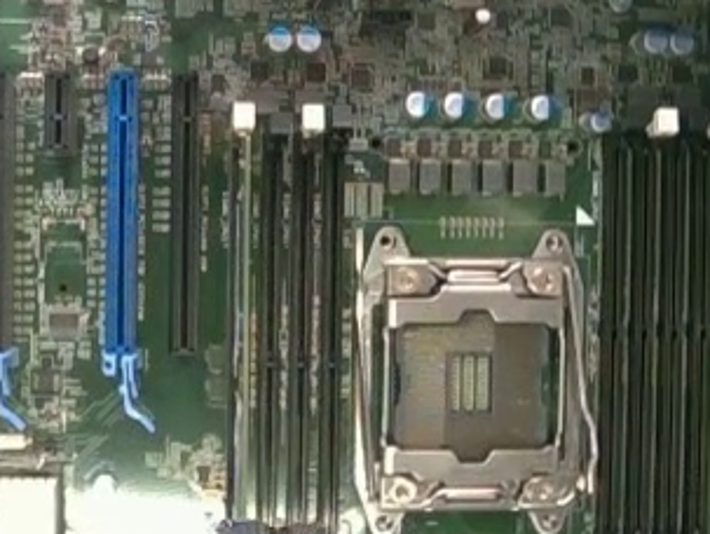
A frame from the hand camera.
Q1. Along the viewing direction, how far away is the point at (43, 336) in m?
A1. 0.298 m

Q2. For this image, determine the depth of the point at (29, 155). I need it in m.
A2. 0.293 m

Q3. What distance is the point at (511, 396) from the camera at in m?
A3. 0.323 m

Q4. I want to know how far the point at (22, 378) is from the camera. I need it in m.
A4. 0.297 m

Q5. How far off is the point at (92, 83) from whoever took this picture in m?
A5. 0.294 m

